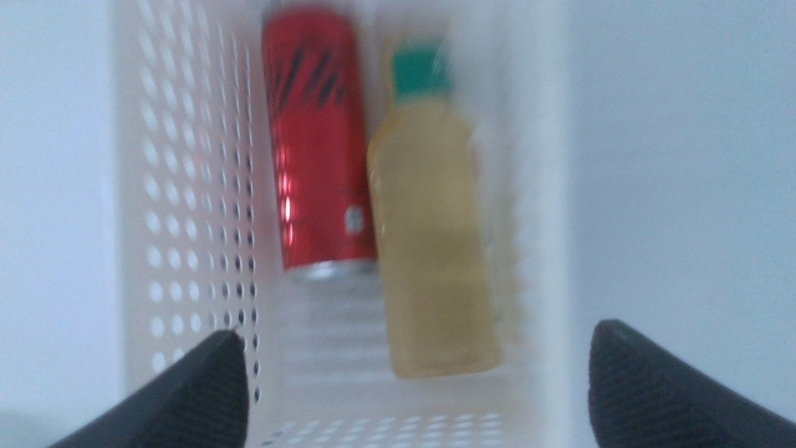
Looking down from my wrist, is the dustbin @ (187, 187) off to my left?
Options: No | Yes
Yes
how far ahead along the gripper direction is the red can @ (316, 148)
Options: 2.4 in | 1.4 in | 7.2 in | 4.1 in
7.2 in
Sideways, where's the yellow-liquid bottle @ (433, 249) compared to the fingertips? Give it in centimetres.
1.3 cm to the right
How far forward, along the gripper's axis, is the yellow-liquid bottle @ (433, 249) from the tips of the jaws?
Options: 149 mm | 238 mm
149 mm
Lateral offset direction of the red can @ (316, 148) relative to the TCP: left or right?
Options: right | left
left
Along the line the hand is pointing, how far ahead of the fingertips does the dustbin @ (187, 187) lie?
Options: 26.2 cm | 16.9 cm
16.9 cm
